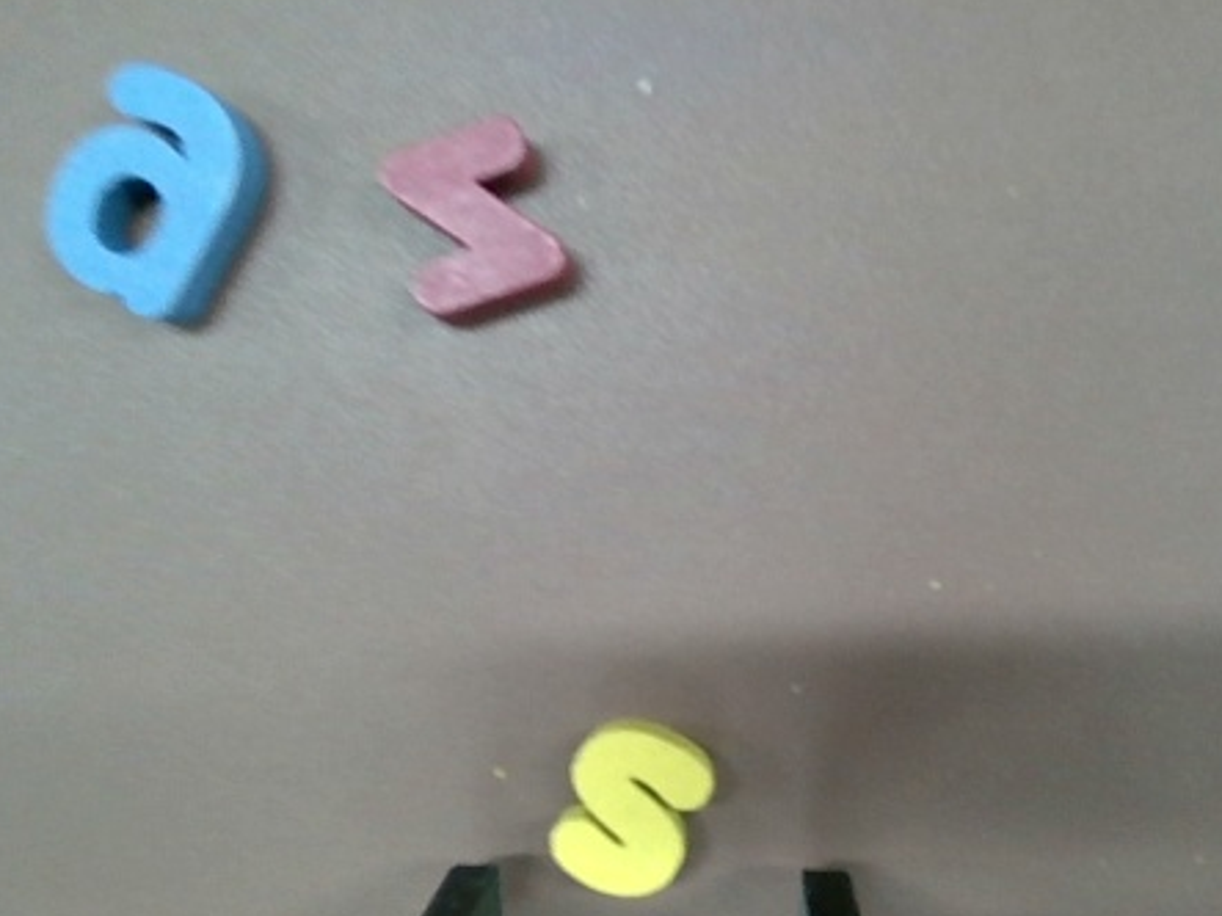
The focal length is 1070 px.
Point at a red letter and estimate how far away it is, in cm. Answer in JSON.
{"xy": [475, 216], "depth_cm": 15.5}
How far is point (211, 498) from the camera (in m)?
0.166
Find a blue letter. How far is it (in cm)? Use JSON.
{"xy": [153, 188], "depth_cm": 16.2}
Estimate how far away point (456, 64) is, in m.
0.161
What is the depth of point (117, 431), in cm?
16.6
